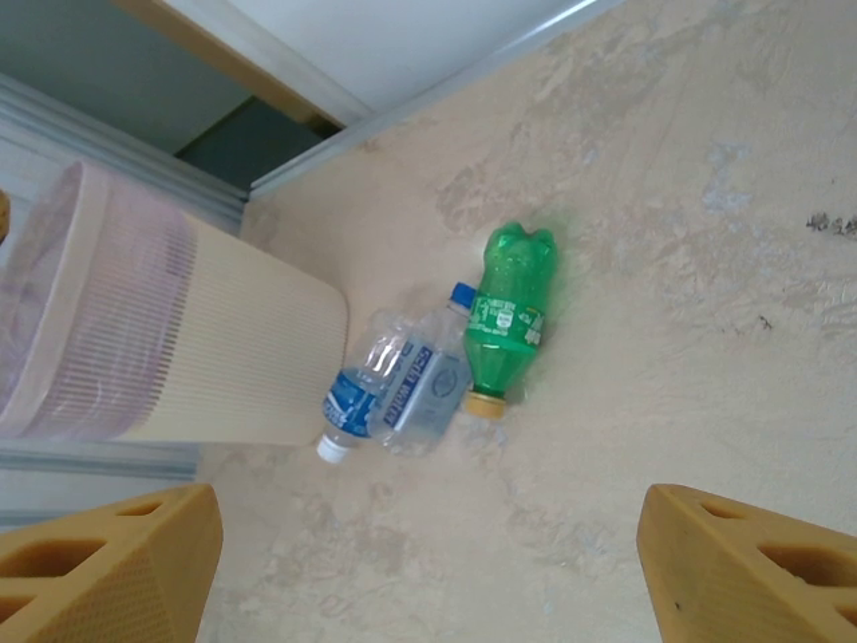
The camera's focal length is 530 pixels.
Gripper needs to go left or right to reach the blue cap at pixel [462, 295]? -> Right.
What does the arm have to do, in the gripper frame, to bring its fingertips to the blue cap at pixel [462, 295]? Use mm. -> Right by 28 mm, down by 120 mm and forward by 360 mm.
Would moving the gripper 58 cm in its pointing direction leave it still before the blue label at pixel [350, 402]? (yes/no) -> No.
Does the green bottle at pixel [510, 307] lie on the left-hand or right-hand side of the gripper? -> Right.
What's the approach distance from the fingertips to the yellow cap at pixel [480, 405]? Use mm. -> Around 276 mm.
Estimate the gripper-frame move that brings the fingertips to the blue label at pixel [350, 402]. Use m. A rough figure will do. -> Left by 0.08 m, down by 0.23 m and forward by 0.34 m.
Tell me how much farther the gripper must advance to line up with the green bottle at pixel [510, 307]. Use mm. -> Around 305 mm.
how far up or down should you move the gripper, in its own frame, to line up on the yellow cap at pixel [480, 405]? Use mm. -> Down by 178 mm.
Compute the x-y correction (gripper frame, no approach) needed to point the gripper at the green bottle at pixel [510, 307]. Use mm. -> Right by 62 mm and down by 106 mm.
